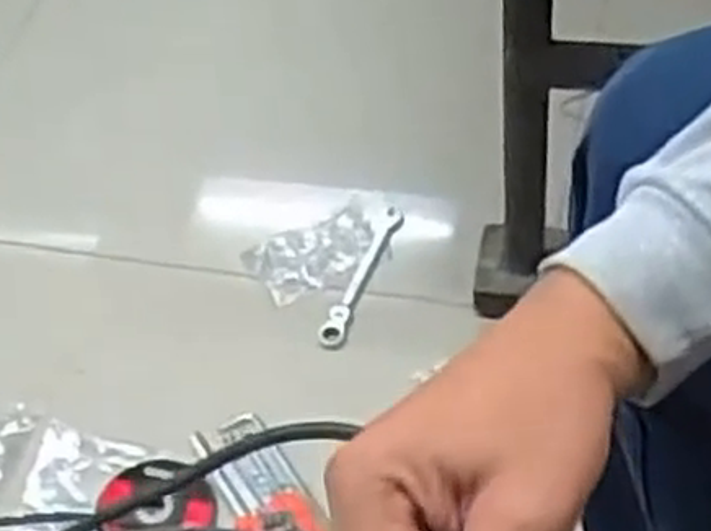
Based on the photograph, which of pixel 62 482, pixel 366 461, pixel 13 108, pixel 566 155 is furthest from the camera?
pixel 13 108

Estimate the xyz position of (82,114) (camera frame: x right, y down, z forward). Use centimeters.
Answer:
(-32.1, -17.6, 143.2)

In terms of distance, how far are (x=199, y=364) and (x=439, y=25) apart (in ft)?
1.87

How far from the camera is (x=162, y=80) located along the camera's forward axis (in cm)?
143.7

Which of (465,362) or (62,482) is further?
(62,482)

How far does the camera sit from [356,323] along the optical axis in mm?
981

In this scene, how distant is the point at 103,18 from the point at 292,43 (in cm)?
21.6

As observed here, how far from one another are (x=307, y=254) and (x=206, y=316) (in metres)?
0.11

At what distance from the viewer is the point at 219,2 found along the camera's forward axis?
1346 millimetres

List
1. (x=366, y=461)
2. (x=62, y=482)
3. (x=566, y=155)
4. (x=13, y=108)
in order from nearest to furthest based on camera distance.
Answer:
(x=366, y=461), (x=62, y=482), (x=566, y=155), (x=13, y=108)

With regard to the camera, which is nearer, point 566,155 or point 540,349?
point 540,349

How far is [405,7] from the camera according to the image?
1.33 meters

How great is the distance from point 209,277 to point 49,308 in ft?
0.44

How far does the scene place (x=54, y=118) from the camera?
142.1cm

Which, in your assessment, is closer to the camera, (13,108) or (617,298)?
(617,298)

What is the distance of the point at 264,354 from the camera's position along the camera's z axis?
3.151ft

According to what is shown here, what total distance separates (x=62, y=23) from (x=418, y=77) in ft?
1.34

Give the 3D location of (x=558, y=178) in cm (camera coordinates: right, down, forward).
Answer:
(19.2, -8.2, 111.0)

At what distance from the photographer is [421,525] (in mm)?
332

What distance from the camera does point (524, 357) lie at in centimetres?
34.7

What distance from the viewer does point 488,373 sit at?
0.35 m

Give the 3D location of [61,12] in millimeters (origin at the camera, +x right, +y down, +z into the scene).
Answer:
(-328, -281, 1370)

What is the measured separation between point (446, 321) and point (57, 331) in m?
0.32
